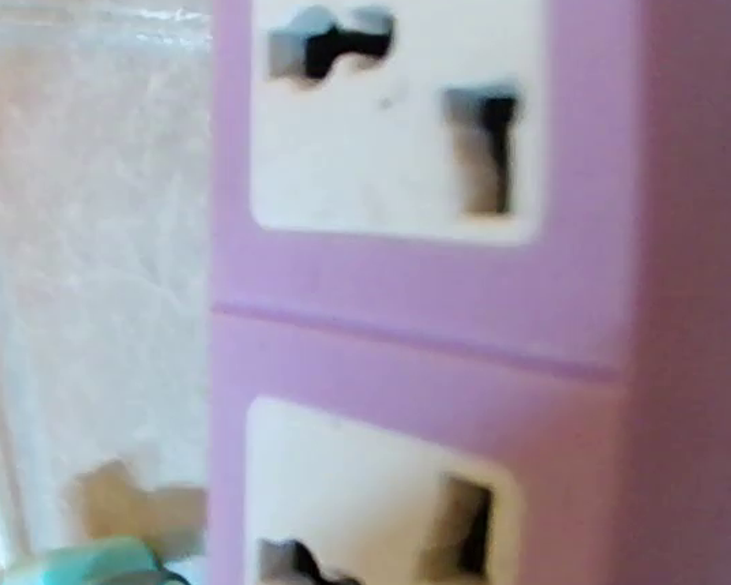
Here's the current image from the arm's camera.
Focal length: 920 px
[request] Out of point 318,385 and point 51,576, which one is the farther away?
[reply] Point 51,576.
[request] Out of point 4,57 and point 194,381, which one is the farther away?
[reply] Point 4,57.
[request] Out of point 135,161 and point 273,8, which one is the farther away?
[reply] Point 135,161.
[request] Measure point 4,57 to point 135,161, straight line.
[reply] Around 9.9 cm.
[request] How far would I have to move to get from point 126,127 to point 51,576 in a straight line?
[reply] Around 9.2 cm.
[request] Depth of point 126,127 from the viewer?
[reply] Around 18.4 cm.
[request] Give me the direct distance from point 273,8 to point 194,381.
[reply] Around 9.6 cm.
